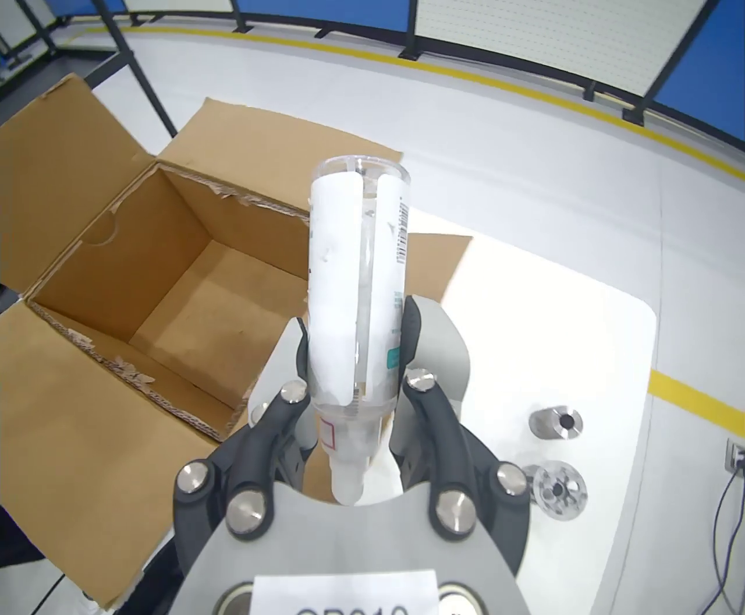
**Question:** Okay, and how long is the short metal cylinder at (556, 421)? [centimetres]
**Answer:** I'd put the short metal cylinder at (556, 421) at 6.1 centimetres.

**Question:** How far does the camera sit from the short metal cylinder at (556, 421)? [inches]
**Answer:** It's roughly 12.1 inches from the lens.

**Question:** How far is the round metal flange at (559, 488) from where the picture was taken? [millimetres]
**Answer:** Estimated at 285 millimetres.

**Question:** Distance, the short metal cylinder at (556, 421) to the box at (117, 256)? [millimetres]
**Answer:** It comes to 590 millimetres.

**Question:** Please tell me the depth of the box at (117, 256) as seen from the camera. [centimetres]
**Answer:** 37.1 centimetres or so.

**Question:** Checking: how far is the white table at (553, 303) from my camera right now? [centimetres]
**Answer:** It's about 42.1 centimetres away.

